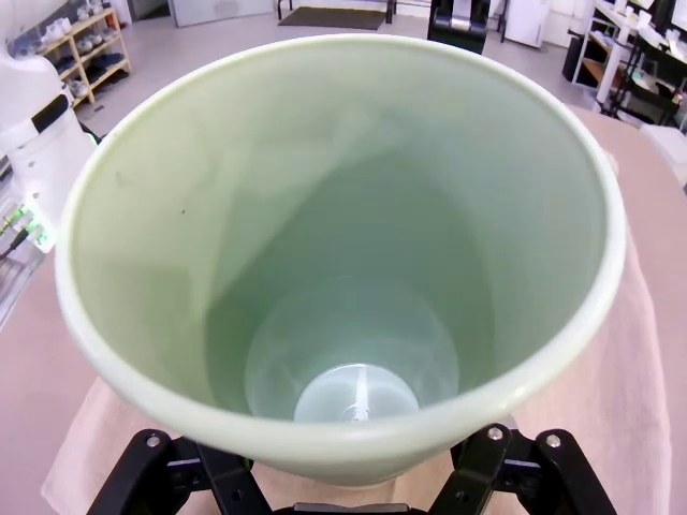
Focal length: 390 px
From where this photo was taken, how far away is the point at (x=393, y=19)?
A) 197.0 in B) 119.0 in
B
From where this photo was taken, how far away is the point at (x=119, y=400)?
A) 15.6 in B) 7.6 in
B
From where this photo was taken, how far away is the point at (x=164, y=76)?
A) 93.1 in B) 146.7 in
A
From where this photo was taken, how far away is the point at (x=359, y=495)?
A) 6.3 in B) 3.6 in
A
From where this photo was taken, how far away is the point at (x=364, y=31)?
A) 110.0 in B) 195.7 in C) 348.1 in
A
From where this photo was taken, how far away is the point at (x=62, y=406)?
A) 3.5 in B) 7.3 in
B
